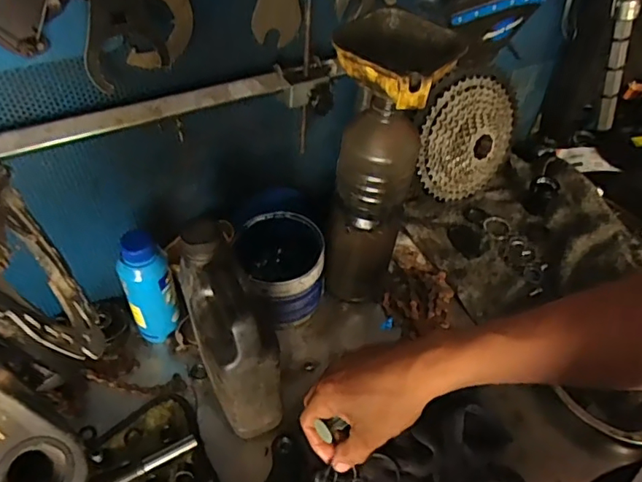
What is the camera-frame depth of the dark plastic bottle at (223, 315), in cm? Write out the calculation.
Edge pixels: (191, 224), (271, 430)
Real size parallel to the image plane ≈ 20.3 cm
Size in pixels = sqrt((271 - 191)^2 + (430 - 224)^2) = 221 px
Focal length ≈ 530 px
Depth = focal length * real size / size in pixels = 530 * 20.3 / 221 = 48.7 cm
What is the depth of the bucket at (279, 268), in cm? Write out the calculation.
Edge pixels: (280, 210), (280, 326)
Real size parallel to the image plane ≈ 13.4 cm
Size in pixels = 326 - 210 = 116 px
Depth = focal length * real size / size in pixels = 530 * 13.4 / 116 = 61.2 cm
